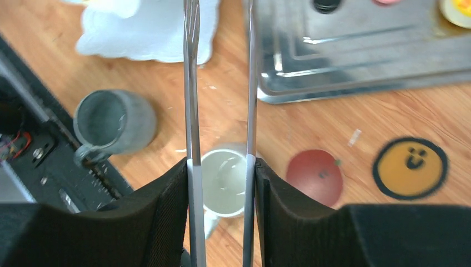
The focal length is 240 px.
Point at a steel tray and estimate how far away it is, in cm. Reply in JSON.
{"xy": [355, 62], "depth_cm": 33.7}
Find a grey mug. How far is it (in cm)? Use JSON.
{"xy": [113, 119], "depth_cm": 38.6}
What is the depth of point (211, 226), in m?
0.29
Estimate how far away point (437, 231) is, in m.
0.03
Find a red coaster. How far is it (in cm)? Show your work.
Position in the image: (315, 175)
Edges: (292, 157), (342, 189)
Size in pixels = √((342 - 292)² + (189 - 157)²) = 59 px
Physical size ≈ 8.0 cm
Depth = focal length × physical size / size in pixels = 240 × 8.0 / 59 = 32.5 cm
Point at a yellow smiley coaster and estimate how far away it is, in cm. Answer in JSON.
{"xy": [410, 167], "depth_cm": 31.2}
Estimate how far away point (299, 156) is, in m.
0.34
